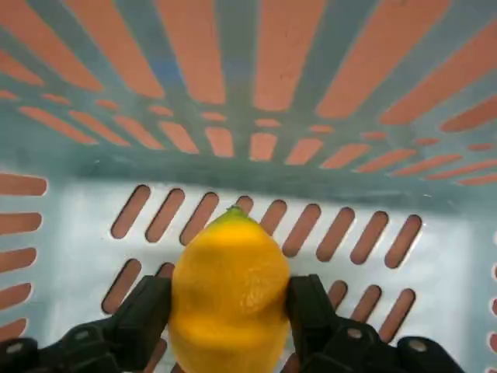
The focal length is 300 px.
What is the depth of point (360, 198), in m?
0.19
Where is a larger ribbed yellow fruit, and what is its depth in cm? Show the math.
Position in the image: (228, 322)
Opposite edges: (172, 289), (285, 292)
Size in the image = √((285 - 172)² + (292 - 289)²) = 113 px
True size ≈ 5.0 cm
Distance = focal length · true size / size in the image = 300 · 5.0 / 113 = 13.3 cm
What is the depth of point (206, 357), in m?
0.12
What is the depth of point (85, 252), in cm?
18.6
